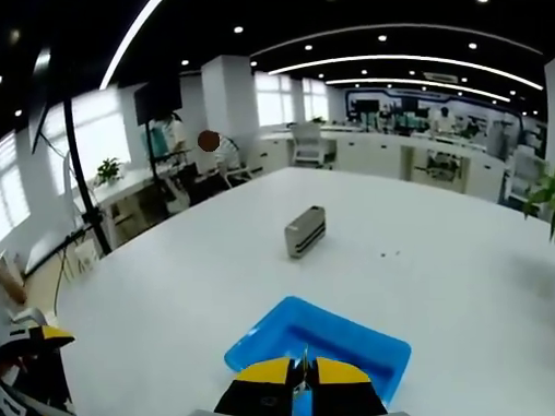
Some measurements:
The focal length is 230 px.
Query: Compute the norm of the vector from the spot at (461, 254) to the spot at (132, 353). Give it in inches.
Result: Roughly 25.5 inches
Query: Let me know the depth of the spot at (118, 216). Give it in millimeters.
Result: Roughly 3185 millimeters
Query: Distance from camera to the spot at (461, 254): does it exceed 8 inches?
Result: Yep
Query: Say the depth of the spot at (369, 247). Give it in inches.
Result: Roughly 17.5 inches
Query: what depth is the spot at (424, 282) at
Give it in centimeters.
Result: Roughly 32.5 centimeters
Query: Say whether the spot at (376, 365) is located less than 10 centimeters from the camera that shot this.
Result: Nope
